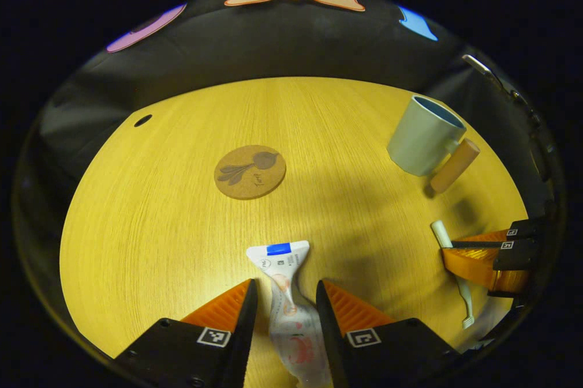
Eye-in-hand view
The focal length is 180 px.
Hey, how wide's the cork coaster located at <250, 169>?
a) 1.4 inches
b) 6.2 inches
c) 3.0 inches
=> c
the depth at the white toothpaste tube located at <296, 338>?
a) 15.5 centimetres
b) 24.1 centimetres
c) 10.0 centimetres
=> c
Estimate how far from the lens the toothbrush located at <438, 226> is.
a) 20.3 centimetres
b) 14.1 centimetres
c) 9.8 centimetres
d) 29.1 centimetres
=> b
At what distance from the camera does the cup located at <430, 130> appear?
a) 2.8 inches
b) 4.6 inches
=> b
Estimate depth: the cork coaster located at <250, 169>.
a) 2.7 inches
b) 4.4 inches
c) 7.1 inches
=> c
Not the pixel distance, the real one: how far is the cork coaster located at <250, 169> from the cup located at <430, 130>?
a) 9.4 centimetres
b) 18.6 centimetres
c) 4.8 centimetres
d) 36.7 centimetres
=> b
